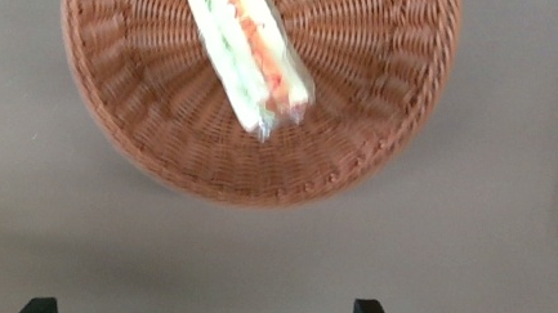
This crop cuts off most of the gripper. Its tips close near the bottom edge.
Question: Horizontal and vertical move so the jaws point at the sandwich?
Answer: 0.014m to the right, then 0.095m up

Question: Horizontal and vertical move so the jaws point at the basket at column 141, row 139?
Answer: 0.075m to the left, then 0.015m up

Question: By how much should the gripper move forward to bring its tips level with the basket?
Answer: 0.259m

Question: how far till the fingertips are even with the sandwich
Answer: 0.187m

